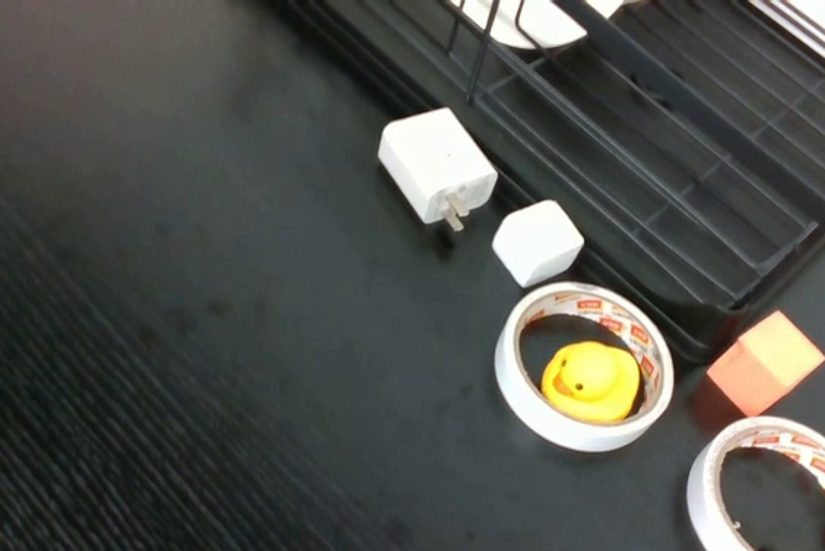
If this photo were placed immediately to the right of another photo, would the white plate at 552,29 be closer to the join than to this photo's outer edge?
No
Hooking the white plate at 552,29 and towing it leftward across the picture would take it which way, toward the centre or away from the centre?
Toward the centre
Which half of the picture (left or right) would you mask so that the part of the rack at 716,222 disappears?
Right
